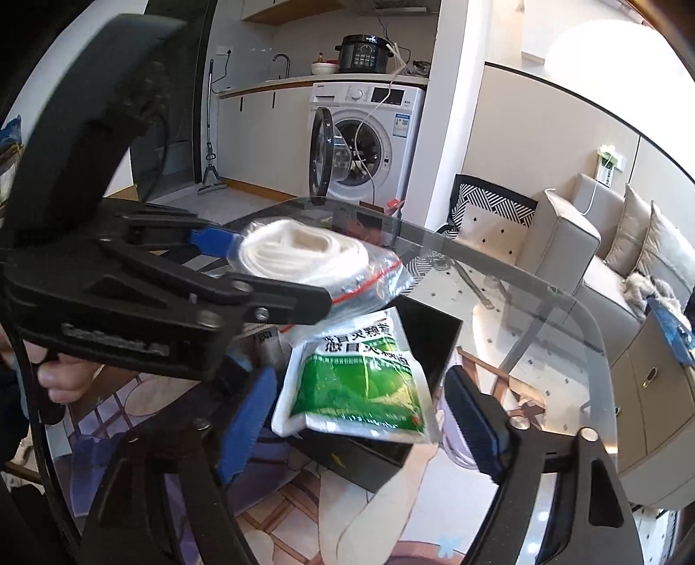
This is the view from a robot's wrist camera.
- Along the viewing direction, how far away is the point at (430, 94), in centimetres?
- 86.5 centimetres
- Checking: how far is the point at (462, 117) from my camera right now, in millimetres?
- 1027 millimetres
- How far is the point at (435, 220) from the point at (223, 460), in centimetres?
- 145.7 centimetres
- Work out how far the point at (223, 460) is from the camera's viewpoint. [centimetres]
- 5.5 centimetres
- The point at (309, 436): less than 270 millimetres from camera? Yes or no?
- yes
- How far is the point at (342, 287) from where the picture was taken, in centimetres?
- 13.2 centimetres
